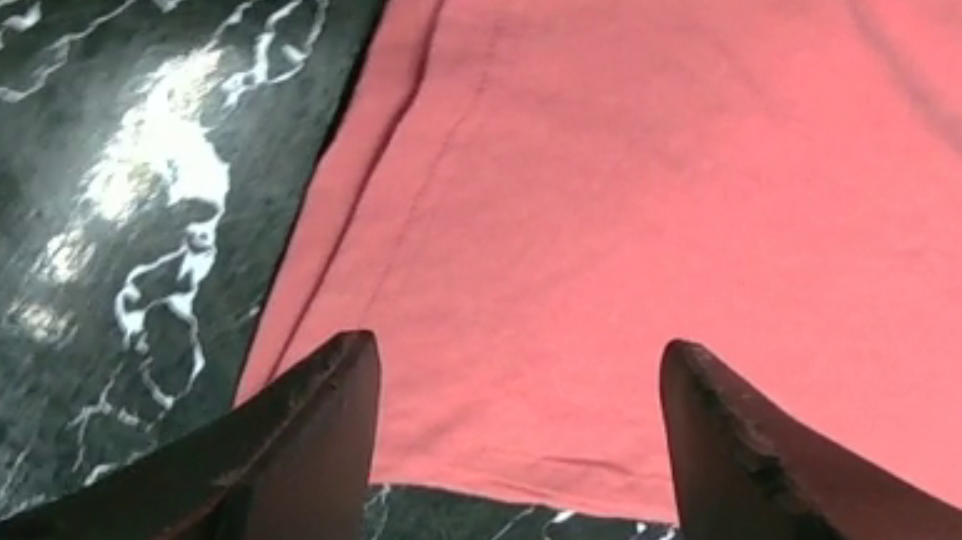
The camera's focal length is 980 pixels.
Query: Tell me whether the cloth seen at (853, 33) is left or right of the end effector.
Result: right
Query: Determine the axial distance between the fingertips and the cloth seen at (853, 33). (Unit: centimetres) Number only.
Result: 14.2
